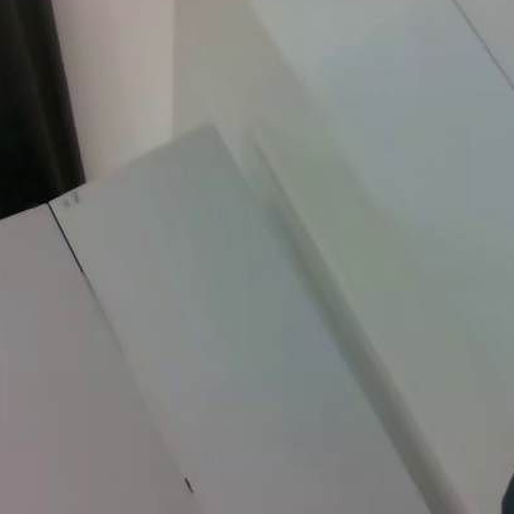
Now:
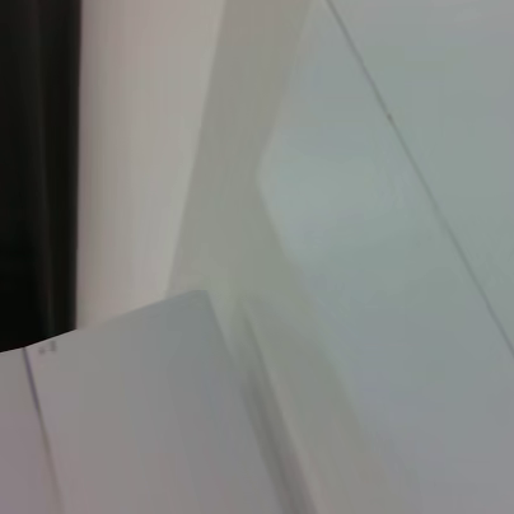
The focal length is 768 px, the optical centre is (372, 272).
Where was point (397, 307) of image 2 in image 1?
[408, 98]
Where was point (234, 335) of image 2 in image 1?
[248, 163]
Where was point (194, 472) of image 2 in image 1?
[234, 297]
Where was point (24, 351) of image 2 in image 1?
[49, 207]
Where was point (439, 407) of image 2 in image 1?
[462, 190]
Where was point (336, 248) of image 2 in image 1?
[338, 50]
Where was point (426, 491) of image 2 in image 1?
[458, 272]
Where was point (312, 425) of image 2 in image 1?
[339, 235]
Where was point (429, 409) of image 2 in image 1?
[452, 193]
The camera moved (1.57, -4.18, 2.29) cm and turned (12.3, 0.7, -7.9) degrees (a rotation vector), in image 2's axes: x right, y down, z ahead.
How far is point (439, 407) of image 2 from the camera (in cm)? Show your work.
Match in image 1: (462, 190)
Lens distortion: small
Without the rotation = (462, 190) rotated by (-12.3, -0.7, 7.9) degrees = (452, 368)
Shift in y = 368 − 407 = -39 px
Pixels from centre = 368 − 272 = 96 px
Depth = (focal length × move down − pixels from centre × move ahead) / shift = (768 × (-4.18) − 96 × 2.29) / (-39) = (-3210.24 − 219.84) / (-39) = -3430.08 / (-39) = 88.0 cm
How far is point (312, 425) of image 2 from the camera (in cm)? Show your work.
Match in image 1: (339, 235)
Lens distortion: small
Without the rotation = (339, 235) rotated by (-12.3, -0.7, 7.9) degrees = (323, 396)
Shift in y = 396 − 425 = -29 px
Pixels from centre = 396 − 272 = 124 px
Depth = (focal length × move down − pixels from centre × move ahead) / shift = (768 × (-4.18) − 124 × 2.29) / (-29) = (-3210.24 − 283.96) / (-29) = -3494.2 / (-29) = 120.5 cm
